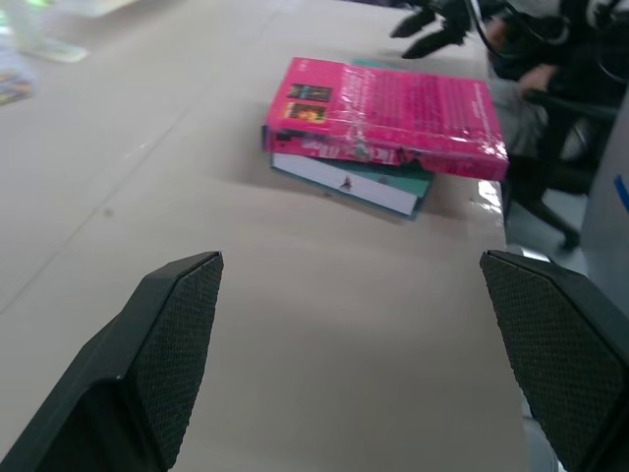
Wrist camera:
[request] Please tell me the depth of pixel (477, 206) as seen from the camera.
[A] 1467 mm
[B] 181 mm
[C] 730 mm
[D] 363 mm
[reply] [D] 363 mm
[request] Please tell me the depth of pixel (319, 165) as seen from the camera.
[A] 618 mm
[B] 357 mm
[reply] [B] 357 mm
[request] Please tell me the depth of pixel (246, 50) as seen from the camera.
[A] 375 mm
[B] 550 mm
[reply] [B] 550 mm
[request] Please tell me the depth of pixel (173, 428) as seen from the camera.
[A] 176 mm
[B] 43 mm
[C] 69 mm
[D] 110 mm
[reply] [C] 69 mm
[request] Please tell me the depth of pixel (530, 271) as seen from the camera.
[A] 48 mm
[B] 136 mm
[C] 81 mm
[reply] [C] 81 mm
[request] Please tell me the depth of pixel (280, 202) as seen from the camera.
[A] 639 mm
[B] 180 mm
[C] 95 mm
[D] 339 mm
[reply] [D] 339 mm
